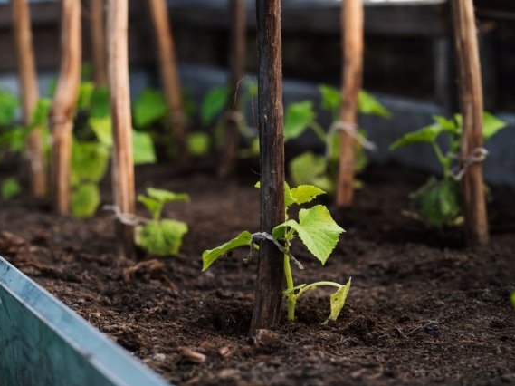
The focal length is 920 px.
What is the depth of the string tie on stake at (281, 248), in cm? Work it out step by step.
Opposite edges: (248, 256), (304, 268)
Real size ≈ 14.7 cm
Apparent size = √((304 - 248)² + (268 - 256)²) = 57 px
Depth = focal length · real size / apparent size = 920 · 14.7 / 57 = 237.3 cm
